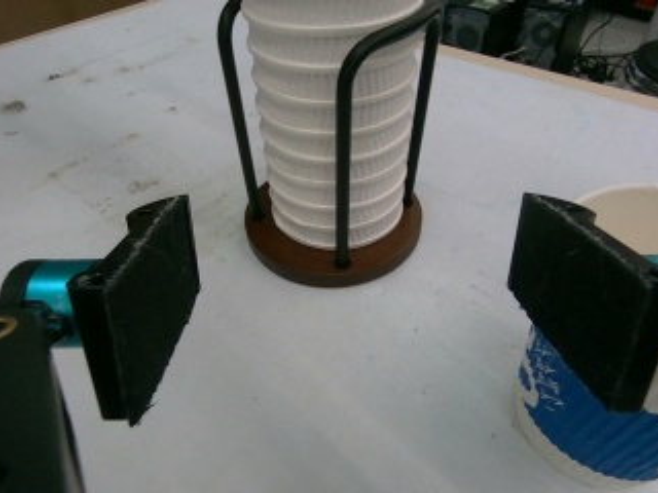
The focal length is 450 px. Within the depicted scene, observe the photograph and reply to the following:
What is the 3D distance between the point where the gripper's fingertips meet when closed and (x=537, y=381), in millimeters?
93

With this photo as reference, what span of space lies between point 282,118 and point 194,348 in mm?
118

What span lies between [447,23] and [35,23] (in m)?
1.528

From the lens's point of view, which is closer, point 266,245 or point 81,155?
point 266,245

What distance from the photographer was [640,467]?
0.143m

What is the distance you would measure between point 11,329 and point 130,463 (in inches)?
5.65

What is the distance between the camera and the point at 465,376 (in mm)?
204

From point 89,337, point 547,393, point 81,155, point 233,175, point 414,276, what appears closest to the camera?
point 89,337

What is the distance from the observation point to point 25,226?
0.936 feet

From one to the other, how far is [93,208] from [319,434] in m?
0.217

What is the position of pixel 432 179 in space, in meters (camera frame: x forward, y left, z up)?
(0.312, -0.072, 0.046)

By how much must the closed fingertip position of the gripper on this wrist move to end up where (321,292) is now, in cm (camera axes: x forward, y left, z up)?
(12.8, 1.0, -1.8)

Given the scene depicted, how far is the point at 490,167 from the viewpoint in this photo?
0.321 metres

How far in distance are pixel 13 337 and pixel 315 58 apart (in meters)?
0.149

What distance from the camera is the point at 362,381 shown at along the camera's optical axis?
0.203 meters

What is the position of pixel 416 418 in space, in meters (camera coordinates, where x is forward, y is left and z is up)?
(0.191, -0.037, -0.073)

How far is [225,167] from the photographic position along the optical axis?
1.075 feet

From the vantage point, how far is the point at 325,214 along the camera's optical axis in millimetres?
230

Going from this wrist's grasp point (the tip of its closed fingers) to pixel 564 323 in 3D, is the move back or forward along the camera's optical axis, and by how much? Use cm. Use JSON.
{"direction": "back", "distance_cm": 2.4}

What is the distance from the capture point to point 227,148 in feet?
1.136

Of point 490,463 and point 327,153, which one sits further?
point 327,153

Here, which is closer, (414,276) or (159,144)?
(414,276)

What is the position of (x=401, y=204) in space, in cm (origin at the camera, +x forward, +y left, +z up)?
(26.4, -4.3, 2.5)

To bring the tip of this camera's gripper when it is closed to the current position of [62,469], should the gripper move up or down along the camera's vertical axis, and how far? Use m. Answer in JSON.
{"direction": "down", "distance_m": 0.016}

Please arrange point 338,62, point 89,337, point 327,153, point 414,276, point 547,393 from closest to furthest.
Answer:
point 89,337, point 547,393, point 338,62, point 327,153, point 414,276

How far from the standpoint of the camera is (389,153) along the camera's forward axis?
0.215m

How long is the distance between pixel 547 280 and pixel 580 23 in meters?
1.889
